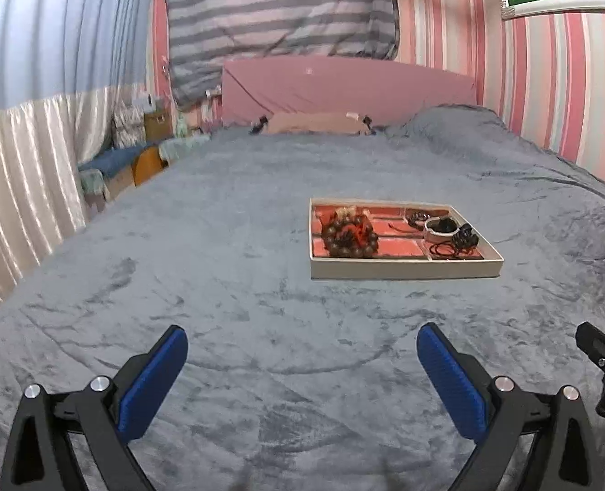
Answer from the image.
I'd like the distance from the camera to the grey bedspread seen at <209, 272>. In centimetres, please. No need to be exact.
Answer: 42
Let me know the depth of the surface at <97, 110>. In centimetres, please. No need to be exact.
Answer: 143
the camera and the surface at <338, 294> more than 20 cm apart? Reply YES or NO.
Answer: YES.
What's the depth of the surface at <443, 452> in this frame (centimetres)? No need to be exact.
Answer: 17
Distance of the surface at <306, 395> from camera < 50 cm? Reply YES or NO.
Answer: YES.
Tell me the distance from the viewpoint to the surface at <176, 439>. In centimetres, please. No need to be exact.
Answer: 19
